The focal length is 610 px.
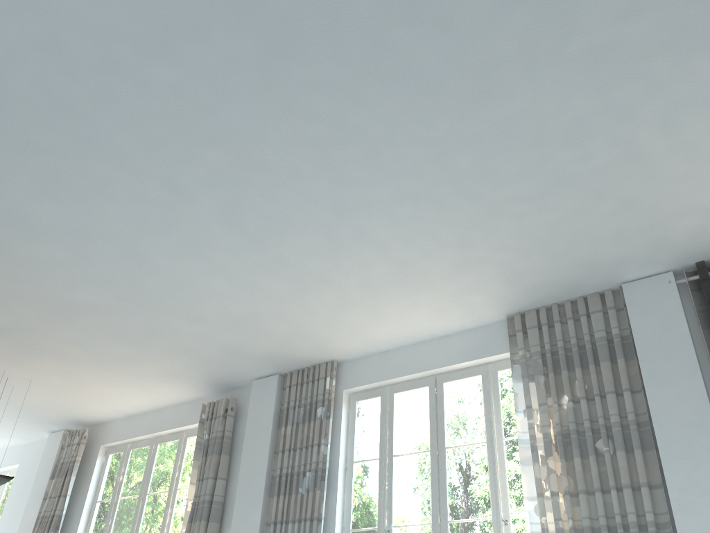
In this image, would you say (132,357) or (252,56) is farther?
(132,357)

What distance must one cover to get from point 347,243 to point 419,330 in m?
1.47

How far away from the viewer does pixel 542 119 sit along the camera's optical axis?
11.5 ft

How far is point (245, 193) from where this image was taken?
13.7 feet

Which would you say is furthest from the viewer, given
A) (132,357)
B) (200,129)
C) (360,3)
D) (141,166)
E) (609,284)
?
(132,357)

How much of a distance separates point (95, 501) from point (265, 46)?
679 centimetres

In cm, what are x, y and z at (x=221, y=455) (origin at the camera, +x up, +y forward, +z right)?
(-191, 649, -141)

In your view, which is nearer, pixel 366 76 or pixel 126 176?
pixel 366 76

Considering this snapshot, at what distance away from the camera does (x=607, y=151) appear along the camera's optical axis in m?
3.70

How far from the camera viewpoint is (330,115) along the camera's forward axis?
11.7 ft

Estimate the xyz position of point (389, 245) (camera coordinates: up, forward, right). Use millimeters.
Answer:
(217, 4601, 257)

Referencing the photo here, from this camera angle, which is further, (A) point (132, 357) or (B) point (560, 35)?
(A) point (132, 357)

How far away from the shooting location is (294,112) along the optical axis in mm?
3546

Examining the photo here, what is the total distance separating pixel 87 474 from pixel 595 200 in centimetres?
716

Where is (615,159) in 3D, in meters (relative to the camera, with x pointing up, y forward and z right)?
(0.70, 3.75, 1.59)

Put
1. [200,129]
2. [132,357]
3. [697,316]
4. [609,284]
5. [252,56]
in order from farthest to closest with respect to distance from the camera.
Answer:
1. [132,357]
2. [609,284]
3. [697,316]
4. [200,129]
5. [252,56]

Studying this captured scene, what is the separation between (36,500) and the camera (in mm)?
8196

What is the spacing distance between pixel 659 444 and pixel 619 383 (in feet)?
1.84

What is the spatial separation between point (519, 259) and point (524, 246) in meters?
0.17

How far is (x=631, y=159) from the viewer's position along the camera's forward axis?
374 centimetres

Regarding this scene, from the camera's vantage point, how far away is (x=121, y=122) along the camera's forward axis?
3676 millimetres

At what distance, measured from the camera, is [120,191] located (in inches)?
166

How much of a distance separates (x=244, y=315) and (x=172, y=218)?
1.44m
